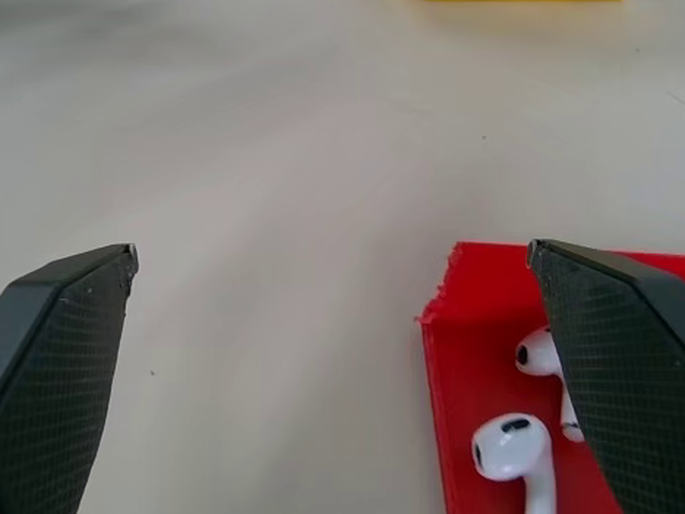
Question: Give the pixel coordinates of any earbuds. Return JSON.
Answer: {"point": [517, 451]}

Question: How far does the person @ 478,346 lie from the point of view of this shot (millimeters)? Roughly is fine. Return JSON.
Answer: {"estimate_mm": null}

